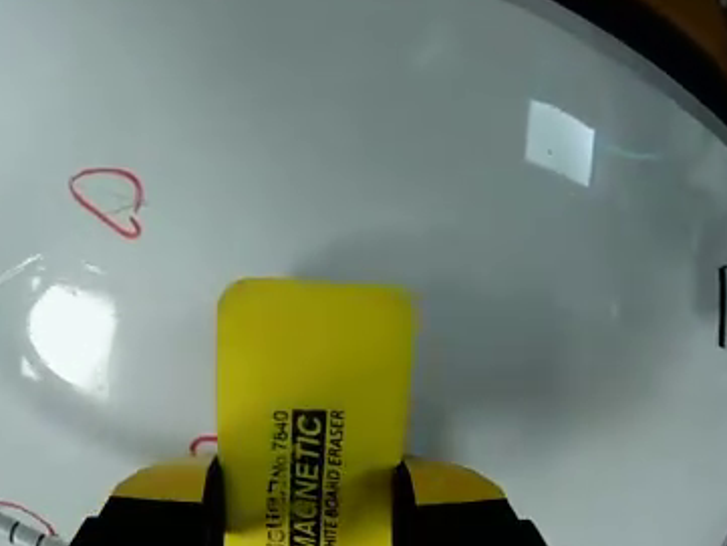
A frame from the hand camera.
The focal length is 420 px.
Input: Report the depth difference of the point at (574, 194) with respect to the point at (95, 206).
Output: 31 millimetres
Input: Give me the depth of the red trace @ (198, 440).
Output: 145 millimetres
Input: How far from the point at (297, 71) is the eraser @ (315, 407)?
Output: 122 millimetres
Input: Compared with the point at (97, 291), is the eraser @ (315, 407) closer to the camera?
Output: Yes
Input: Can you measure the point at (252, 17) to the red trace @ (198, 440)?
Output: 170 millimetres
